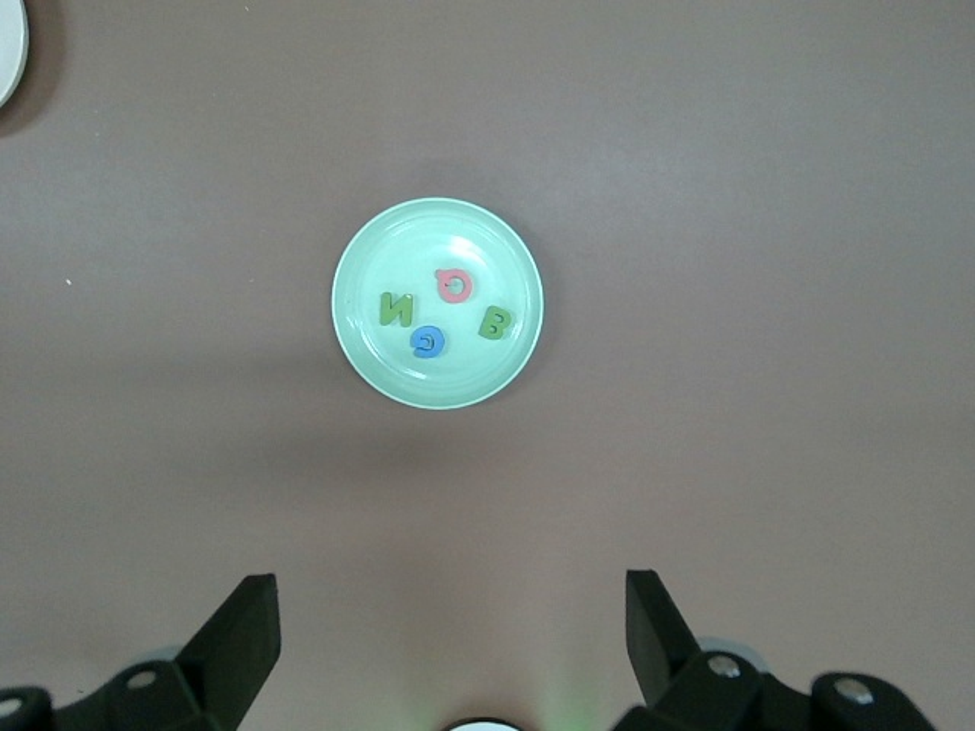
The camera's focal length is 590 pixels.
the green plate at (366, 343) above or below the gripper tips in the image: above
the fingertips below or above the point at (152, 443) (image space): below
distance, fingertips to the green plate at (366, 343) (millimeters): 430
